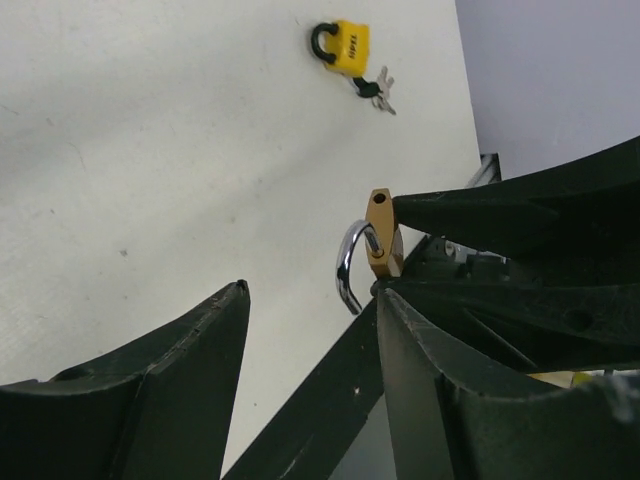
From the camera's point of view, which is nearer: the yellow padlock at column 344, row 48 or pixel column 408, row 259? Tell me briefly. Going with the yellow padlock at column 344, row 48.
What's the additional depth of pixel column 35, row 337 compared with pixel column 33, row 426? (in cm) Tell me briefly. Estimated 21.7 cm.
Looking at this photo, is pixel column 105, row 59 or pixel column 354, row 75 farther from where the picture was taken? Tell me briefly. That's pixel column 354, row 75.
